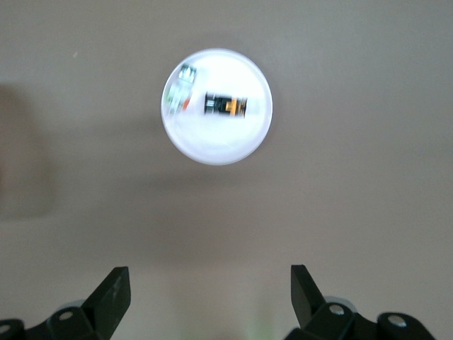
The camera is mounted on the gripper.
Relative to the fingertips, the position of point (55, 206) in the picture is higher.
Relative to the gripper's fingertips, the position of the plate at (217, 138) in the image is higher.
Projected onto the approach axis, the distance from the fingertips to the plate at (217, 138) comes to 0.330 m.
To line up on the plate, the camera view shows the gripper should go up.
